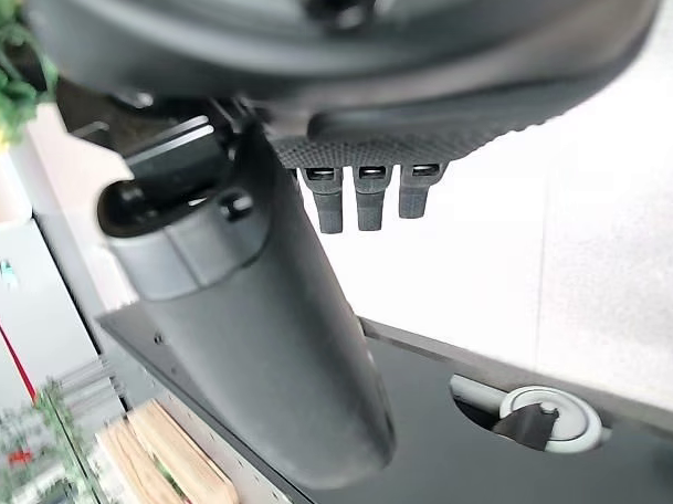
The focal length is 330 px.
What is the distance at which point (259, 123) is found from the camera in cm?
5.9

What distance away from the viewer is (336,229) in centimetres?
18.9

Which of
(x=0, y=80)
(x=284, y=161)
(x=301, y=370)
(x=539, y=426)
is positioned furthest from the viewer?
(x=539, y=426)

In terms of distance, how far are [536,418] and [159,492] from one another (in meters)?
0.698

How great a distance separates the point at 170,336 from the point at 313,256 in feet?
0.098

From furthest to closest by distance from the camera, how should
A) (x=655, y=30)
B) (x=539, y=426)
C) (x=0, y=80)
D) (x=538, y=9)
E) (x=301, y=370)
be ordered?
(x=539, y=426) → (x=655, y=30) → (x=0, y=80) → (x=301, y=370) → (x=538, y=9)

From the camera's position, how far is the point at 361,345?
0.081 m

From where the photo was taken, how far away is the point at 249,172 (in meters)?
0.054

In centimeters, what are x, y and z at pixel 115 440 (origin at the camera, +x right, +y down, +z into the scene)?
(-52.1, 44.4, 76.1)

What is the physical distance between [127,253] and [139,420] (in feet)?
3.195

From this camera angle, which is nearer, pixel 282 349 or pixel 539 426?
pixel 282 349

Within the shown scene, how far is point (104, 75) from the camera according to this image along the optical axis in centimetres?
4.7

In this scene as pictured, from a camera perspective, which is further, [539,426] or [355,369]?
[539,426]

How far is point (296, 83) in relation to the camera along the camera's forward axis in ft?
0.159

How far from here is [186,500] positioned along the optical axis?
60.8 centimetres

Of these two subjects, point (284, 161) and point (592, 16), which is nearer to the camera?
point (592, 16)

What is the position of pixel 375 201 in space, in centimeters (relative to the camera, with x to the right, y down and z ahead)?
(2.1, -2.8, 18.8)

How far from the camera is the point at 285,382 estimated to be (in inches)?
2.51

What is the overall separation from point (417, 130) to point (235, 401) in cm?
6.3

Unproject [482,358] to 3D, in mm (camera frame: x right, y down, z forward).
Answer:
(278, 203, 641)

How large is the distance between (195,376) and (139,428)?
933 mm

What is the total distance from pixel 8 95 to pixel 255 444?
18.7 centimetres

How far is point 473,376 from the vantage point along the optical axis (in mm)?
618
